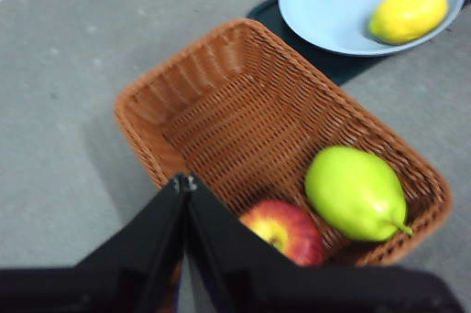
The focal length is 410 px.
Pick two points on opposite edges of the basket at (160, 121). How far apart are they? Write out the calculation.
True size ≈ 29.5 cm
Edges: (160, 64), (398, 259)
Apparent size = √((398 - 160)² + (259 - 64)²) = 308 px
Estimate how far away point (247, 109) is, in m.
0.472
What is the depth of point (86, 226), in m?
0.462
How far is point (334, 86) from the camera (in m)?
0.400
